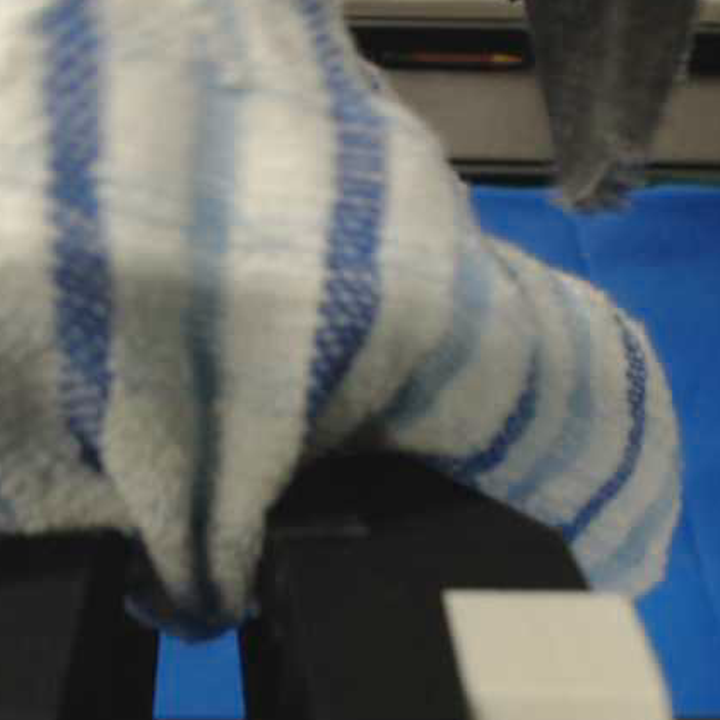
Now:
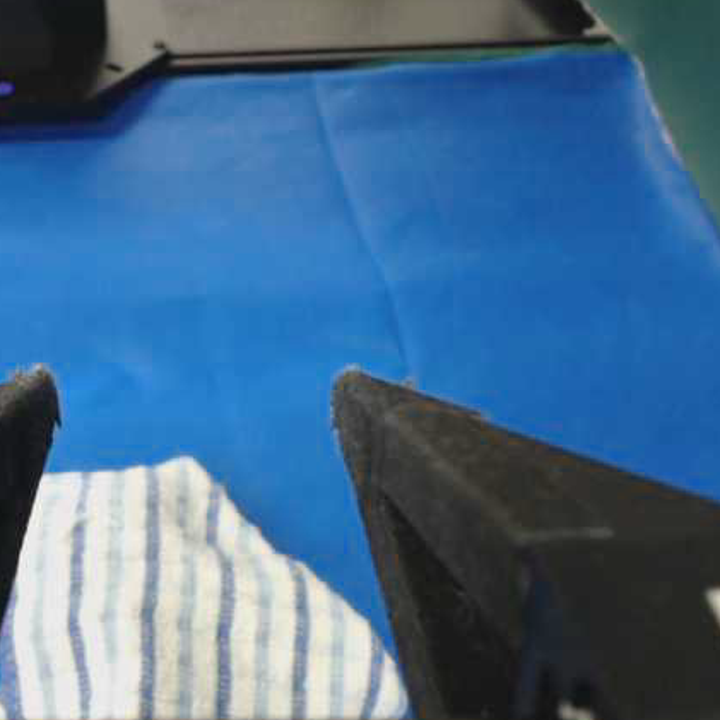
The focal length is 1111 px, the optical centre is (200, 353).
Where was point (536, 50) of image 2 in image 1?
out of view
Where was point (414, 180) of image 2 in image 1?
[700, 332]
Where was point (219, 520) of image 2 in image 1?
out of view
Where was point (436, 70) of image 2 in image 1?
[719, 195]
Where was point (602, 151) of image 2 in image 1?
out of view
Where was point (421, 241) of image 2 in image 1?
[715, 414]
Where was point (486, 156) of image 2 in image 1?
out of view
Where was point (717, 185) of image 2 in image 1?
out of view
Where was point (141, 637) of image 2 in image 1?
out of view
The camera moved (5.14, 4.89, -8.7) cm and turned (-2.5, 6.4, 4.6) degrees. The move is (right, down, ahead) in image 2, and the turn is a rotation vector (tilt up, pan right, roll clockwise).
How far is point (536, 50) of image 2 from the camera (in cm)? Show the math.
In image 1: out of view, so can't triangulate
Estimated depth ≈ 72.3 cm
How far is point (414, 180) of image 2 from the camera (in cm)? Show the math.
In image 1: (700, 332)
Lens distortion: small
With the camera's turn undone = (700, 332) rotated by (2.5, -6.4, -4.6) degrees = (553, 252)
Disparity in x = 553 - 414 = 139 px
Pixels from centre = 553 - 200 = 353 px
Depth = (focal length · move right - pixels from centre · move ahead) / disparity = (1111 · 5.14 - 353 · (-8.7)) / 139 = (5710.54 - (-3071.1)) / 139 = 8781.64 / 139 = 63.2 cm
